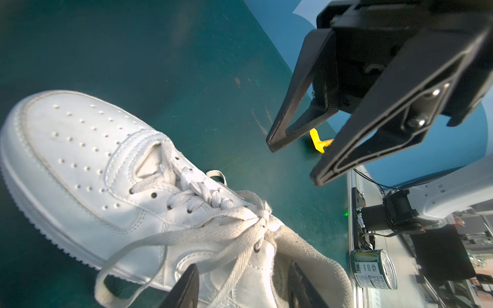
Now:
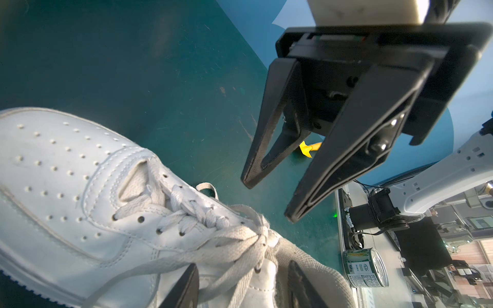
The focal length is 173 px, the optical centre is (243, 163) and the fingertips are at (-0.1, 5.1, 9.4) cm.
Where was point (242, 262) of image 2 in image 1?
[241, 240]
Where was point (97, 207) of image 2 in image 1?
[117, 181]
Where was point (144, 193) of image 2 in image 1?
[157, 172]
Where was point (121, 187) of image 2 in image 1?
[137, 165]
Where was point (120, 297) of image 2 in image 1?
[134, 263]
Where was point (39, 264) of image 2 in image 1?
[69, 226]
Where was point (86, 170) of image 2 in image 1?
[109, 148]
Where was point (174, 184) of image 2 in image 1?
[185, 166]
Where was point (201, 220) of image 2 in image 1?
[207, 200]
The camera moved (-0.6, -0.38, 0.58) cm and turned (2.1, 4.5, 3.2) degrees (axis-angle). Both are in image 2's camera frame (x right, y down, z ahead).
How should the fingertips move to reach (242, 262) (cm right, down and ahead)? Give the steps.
In image 1: (241, 240)
Lens distortion: small, but non-square pixels can throw off triangulation
Depth by eye ~ 9.9 cm
Right of the camera ~ -0.1 cm
Down from the camera ~ 5.3 cm
From the fingertips = (right, down, depth) - fingertips = (-0.1, 5.3, 9.9) - (-0.1, 5.1, 9.4) = (0.0, 0.2, 0.5) cm
Would the fingertips close on that exact spot? yes
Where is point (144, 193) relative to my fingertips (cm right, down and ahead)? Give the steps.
In image 1: (157, 172)
Lens distortion: small
Without the rotation = (157, 172) rotated by (-2.1, -4.5, -3.2) degrees = (140, 184)
Disparity in y = 184 - 193 = -9 px, too small to triangulate
Depth by eye ~ 11.9 cm
Right of the camera ~ -6.8 cm
Down from the camera ~ 1.9 cm
From the fingertips = (right, down, depth) - fingertips = (-6.8, 1.9, 11.9) - (-0.1, 5.1, 9.4) = (-6.7, -3.2, 2.5) cm
Would the fingertips close on that exact spot? no
